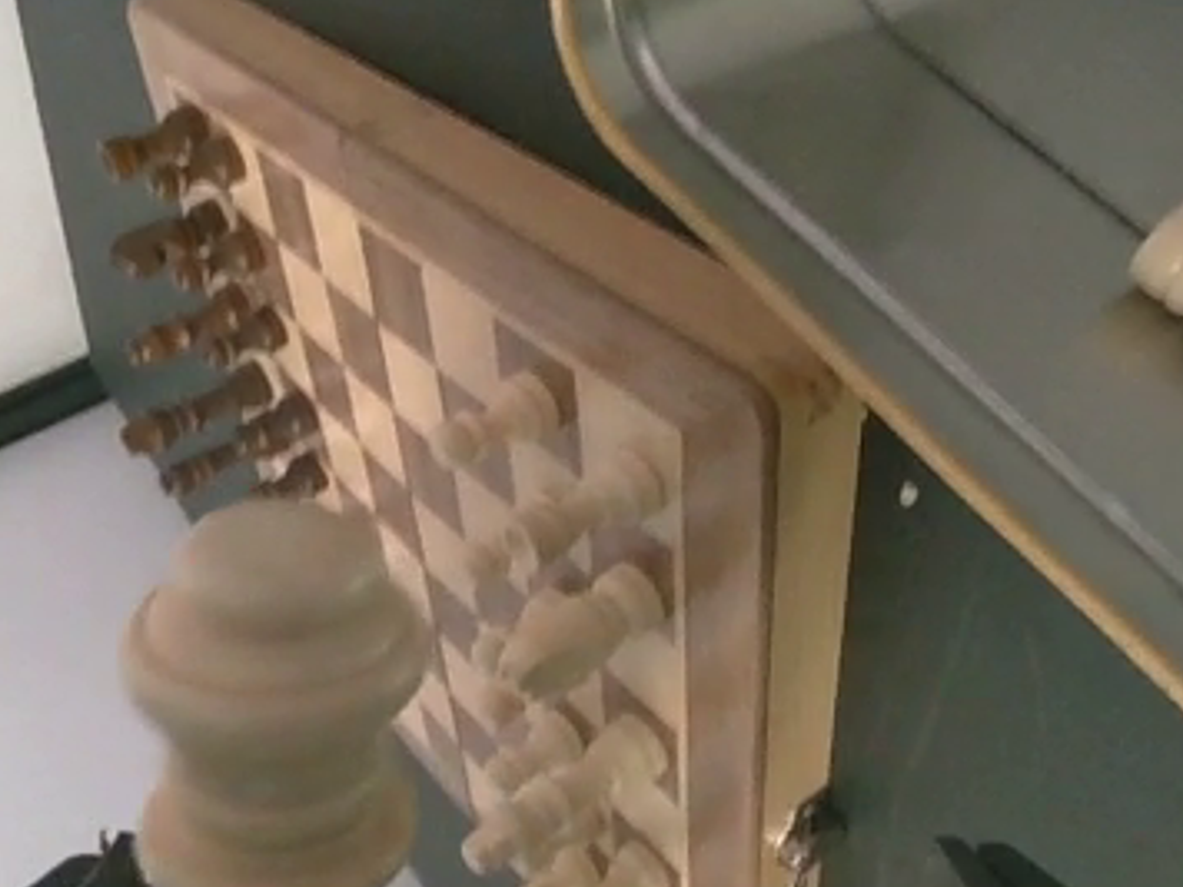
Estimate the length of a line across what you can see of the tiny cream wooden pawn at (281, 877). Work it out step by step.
Real span ≈ 1.3 cm
Edge pixels: (147, 877), (390, 877)
Span in the image = 390 - 147 = 243 px
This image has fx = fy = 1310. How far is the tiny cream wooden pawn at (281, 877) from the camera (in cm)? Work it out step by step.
Depth = focal length × real span / span in the image = 1310 × 1.3 / 243 = 7.0 cm
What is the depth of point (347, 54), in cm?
34.6
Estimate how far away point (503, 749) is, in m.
0.426
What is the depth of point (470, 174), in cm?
29.1
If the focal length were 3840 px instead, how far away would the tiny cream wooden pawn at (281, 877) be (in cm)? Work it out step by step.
Depth = focal length × real span / span in the image = 3840 × 1.3 / 243 = 20.5 cm
